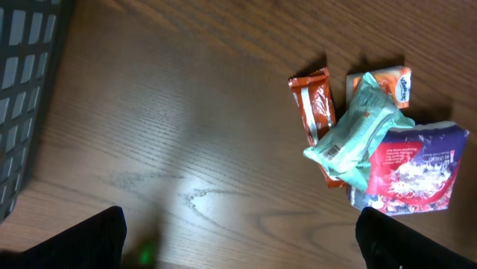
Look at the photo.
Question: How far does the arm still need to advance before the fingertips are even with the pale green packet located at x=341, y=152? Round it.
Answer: 18 cm

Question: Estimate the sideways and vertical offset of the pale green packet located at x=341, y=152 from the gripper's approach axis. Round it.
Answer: right by 12 cm / down by 7 cm

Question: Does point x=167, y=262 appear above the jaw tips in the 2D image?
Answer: no

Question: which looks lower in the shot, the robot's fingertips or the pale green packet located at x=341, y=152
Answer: the robot's fingertips

